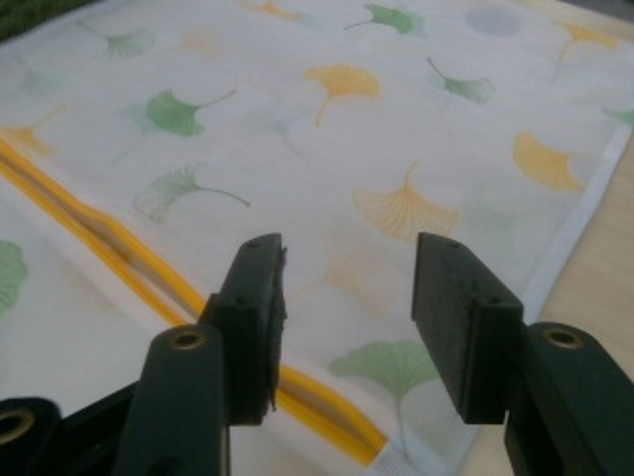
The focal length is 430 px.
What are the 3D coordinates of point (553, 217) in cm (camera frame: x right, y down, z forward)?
(13.0, -1.1, 23.8)

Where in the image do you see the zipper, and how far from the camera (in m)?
[117, 246], 0.215 m

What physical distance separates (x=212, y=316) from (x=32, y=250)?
7.39 inches

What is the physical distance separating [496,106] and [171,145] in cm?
22.3

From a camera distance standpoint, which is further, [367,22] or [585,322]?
[367,22]

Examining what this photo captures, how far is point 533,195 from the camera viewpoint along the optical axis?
24.8 centimetres

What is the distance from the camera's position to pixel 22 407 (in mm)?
59

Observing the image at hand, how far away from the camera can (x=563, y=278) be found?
22.1cm

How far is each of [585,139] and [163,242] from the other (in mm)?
274

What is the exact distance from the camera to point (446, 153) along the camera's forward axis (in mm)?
269

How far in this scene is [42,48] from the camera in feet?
1.051

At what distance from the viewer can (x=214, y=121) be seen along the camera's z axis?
0.921 ft

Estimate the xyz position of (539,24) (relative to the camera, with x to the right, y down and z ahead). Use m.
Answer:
(0.196, -0.188, 0.381)

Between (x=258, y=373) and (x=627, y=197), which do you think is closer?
(x=258, y=373)

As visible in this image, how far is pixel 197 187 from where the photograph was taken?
0.244 meters

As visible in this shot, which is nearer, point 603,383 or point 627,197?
point 603,383

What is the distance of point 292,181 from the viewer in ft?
0.820

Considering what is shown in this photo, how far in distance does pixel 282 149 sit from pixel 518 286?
0.153m
